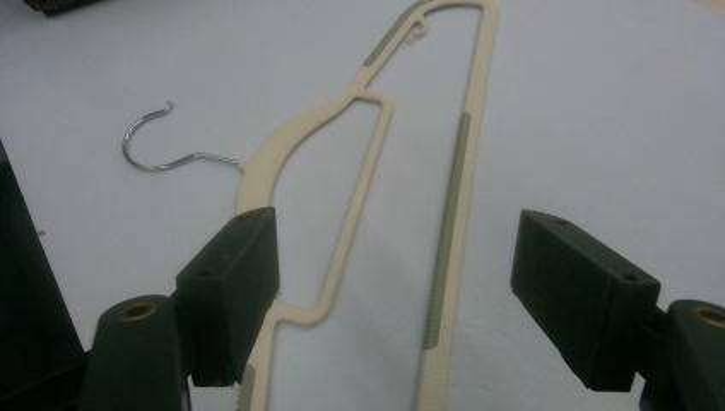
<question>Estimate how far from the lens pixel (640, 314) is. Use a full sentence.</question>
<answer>From the lens, pixel (640, 314) is about 0.07 meters away.</answer>
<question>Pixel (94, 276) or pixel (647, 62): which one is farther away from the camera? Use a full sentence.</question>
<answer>Between pixel (647, 62) and pixel (94, 276), the one that lies farther from the camera is pixel (647, 62).</answer>
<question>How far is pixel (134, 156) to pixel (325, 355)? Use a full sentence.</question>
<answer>distance from pixel (134, 156) to pixel (325, 355) is roughly 0.16 meters</answer>
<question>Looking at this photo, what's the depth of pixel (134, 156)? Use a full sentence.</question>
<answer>The z-distance from the camera to pixel (134, 156) is 0.22 meters.</answer>
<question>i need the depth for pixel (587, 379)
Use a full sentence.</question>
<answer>Pixel (587, 379) has a depth from the camera of 0.07 meters.</answer>
